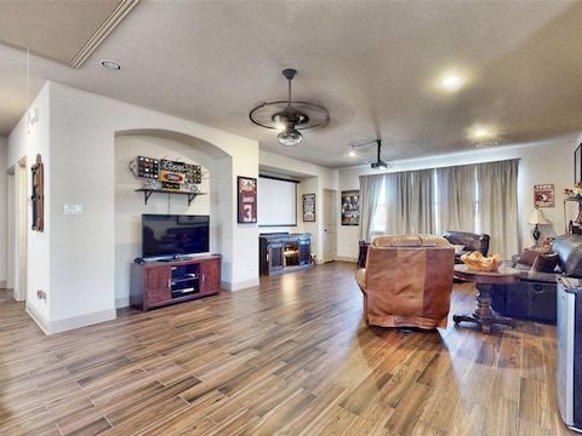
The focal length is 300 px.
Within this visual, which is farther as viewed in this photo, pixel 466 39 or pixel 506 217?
pixel 506 217

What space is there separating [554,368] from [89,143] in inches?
194

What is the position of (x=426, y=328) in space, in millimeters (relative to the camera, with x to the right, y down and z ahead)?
(1389, 1138, 3069)

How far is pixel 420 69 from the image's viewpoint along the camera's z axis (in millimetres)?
2824

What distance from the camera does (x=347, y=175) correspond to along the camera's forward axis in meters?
8.49

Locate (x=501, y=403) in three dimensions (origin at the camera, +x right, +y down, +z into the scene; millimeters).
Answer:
(1346, 1190, 1900)

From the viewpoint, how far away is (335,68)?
111 inches

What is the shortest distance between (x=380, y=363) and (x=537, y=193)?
539cm

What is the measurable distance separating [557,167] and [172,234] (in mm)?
6828

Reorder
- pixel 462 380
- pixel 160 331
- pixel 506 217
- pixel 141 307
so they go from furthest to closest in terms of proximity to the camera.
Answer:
pixel 506 217, pixel 141 307, pixel 160 331, pixel 462 380

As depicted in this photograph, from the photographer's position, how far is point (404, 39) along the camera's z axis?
2.34 m

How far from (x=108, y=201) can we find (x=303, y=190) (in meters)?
5.30

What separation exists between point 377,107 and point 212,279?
11.1 feet

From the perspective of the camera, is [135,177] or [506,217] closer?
[135,177]

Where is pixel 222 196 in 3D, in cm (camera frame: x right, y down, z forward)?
(-117, -37, 523)

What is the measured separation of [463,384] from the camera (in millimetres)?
2140

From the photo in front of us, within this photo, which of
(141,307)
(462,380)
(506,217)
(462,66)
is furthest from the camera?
(506,217)

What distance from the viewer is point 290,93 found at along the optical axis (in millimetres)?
3288

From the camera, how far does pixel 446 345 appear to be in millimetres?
2791

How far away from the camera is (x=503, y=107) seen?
3.76 metres

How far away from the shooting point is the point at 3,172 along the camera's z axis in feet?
17.1

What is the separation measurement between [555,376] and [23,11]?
4.61 meters

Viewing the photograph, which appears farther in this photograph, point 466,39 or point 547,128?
point 547,128
